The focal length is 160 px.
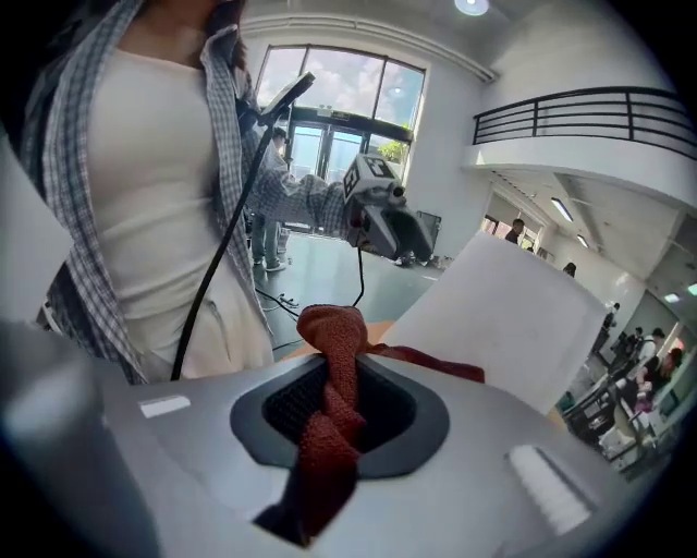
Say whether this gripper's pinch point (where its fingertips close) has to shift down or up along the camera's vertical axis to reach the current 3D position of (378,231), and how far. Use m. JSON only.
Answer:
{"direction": "up", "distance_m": 0.109}

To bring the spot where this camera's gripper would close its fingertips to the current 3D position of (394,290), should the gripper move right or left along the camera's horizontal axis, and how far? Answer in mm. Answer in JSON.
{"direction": "right", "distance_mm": 722}

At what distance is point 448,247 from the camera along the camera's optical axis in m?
3.64

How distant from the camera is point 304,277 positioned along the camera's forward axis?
212.8 cm

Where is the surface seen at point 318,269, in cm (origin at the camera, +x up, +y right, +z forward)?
(6.7, -39.1, 238.8)

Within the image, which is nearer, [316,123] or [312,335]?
[312,335]

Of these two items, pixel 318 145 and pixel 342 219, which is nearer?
pixel 342 219

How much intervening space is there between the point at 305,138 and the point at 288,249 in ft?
7.85

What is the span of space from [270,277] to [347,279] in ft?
3.41

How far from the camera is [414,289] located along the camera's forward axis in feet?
7.96

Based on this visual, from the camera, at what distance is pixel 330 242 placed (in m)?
3.53

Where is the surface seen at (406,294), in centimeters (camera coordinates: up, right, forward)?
(-29.3, 88.1, 223.9)

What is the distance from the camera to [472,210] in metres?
3.20

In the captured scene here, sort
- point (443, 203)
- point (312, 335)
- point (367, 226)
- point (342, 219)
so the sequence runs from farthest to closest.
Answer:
point (443, 203) → point (342, 219) → point (367, 226) → point (312, 335)

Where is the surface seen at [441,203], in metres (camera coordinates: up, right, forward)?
(1.584, 2.153, 3.170)

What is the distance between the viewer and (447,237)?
351.9 centimetres

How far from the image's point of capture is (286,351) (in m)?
1.12

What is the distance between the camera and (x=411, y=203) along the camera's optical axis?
3.21m

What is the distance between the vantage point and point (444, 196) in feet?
10.17

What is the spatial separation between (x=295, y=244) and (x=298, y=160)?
1.85m

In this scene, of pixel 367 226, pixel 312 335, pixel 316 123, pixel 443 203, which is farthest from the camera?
pixel 443 203

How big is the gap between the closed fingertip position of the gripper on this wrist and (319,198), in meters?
0.28

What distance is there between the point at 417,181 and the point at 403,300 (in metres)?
2.57

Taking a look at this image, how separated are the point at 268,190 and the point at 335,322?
313mm

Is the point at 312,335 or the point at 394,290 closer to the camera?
the point at 312,335

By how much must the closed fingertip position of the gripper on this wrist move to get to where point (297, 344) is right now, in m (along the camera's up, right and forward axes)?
(-0.504, -0.365, 1.097)

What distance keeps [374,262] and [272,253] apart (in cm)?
179.5
